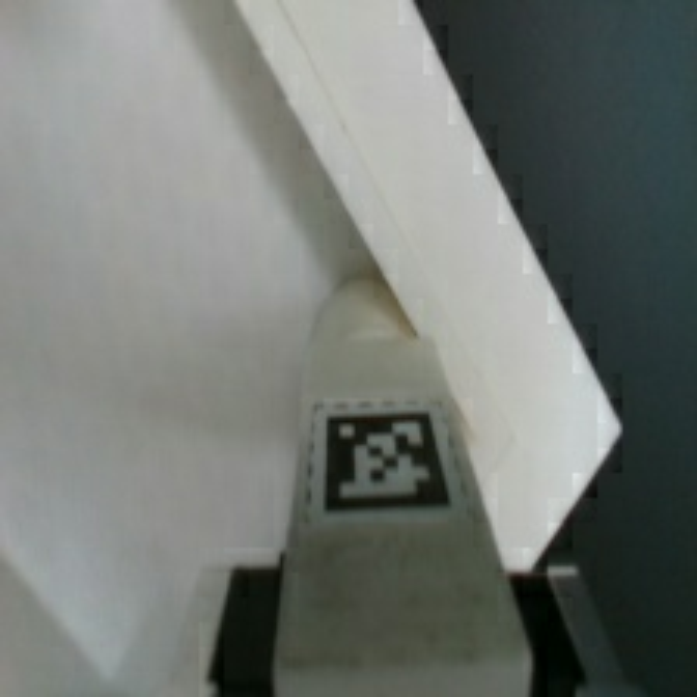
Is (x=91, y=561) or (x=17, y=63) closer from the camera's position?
(x=17, y=63)

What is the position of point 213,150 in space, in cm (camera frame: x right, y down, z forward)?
(-3.9, -3.0, 13.5)

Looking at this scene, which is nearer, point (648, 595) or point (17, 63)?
point (17, 63)

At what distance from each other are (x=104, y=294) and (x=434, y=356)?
0.099 m

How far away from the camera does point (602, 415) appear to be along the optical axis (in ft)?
0.415

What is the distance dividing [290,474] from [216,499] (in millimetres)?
24

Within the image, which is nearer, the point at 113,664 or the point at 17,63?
the point at 17,63

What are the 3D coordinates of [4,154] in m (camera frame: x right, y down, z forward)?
(-0.095, -0.029, 0.133)

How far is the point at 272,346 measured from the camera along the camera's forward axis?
14.6cm

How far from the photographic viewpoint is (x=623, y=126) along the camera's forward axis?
0.460 feet

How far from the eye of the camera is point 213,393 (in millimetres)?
148

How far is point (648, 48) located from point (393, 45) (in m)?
0.080

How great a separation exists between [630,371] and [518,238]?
6.4 cm

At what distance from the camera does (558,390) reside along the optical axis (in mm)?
124

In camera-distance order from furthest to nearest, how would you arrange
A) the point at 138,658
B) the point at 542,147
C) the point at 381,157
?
the point at 138,658
the point at 542,147
the point at 381,157

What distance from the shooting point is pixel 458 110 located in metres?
0.110

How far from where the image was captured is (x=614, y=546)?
0.165m

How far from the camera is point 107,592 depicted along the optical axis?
159mm

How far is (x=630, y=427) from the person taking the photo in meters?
0.157

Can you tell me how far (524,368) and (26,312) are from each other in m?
0.138

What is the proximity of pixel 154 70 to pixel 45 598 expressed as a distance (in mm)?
103

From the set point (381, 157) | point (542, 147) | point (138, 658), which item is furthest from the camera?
point (138, 658)

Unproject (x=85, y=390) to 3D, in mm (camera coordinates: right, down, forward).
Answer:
(-80, 8, 147)
